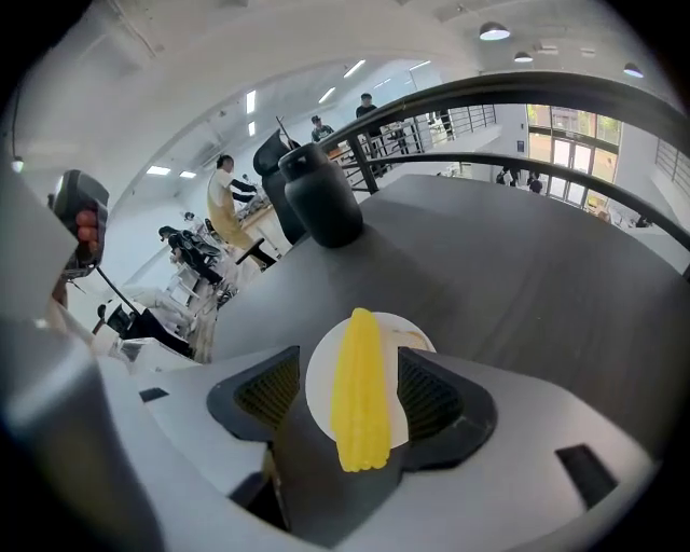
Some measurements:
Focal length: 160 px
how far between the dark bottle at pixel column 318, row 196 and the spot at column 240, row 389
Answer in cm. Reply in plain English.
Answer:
Estimated: 30.7 cm.
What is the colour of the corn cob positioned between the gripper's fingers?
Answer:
Bright yellow.
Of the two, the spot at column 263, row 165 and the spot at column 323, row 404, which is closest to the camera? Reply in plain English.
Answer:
The spot at column 323, row 404.
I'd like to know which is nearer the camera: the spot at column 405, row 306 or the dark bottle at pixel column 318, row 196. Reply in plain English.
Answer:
Closer: the spot at column 405, row 306
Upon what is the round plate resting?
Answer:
The round plate is resting on the dark tabletop.
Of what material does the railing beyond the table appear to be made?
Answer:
The railing appears to be made of metal.
